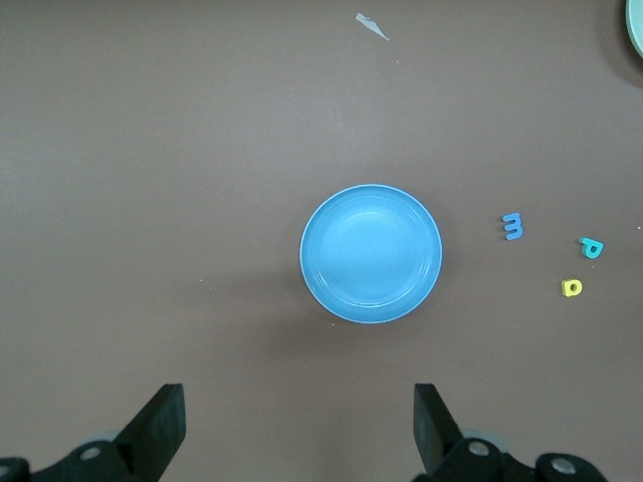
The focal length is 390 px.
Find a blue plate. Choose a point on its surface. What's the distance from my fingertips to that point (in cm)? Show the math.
Where the fingertips would meet: pixel (300, 392), depth: about 16.4 cm
Blue plate: pixel (372, 245), depth: about 55.9 cm
Ahead = object depth - fingertip depth = 55.9 - 16.4 = 39.5 cm
Right of the fingertips: about 7.8 cm
Down from the fingertips: about -6.2 cm
Total distance = sqrt(ahead^2 + right^2 + down^2) = sqrt(39.5^2 + 7.8^2 + (-6.2)^2) = 40.7 cm
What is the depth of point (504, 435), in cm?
60.2
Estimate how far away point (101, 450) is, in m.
0.104
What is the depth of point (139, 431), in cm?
11.6
